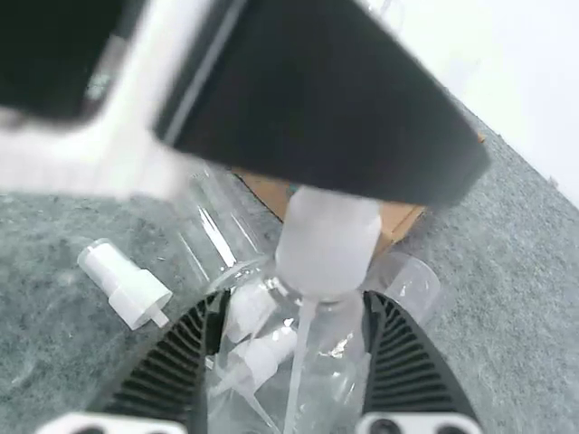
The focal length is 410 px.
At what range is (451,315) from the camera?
10.24 inches

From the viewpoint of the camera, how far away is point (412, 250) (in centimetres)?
27.8

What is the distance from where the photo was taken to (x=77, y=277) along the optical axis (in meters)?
0.19

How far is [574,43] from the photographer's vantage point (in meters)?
0.36

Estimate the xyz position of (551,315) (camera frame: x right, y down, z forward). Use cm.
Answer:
(18.9, 7.1, 29.2)

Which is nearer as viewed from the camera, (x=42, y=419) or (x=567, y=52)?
(x=42, y=419)

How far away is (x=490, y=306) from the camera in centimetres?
27.6

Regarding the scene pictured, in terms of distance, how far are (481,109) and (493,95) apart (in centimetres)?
1.8

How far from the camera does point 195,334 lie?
0.10 metres

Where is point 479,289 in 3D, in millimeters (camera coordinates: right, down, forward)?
(131, 51, 280)

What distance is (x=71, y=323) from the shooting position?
0.601 feet

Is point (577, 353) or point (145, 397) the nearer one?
point (145, 397)

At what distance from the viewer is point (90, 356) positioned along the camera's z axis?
178 mm

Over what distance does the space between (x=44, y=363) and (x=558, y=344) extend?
1.002 ft

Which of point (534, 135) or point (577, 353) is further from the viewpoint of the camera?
point (534, 135)

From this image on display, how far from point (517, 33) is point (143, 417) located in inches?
17.51

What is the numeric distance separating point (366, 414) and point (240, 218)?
0.554ft
